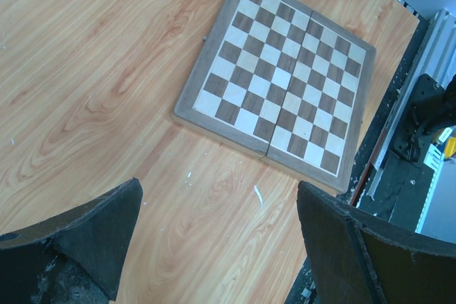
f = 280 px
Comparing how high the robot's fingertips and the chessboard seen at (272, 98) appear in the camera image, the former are lower.
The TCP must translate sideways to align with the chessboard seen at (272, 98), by 79 millimeters right.
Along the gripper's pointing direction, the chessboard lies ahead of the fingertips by 246 millimeters.
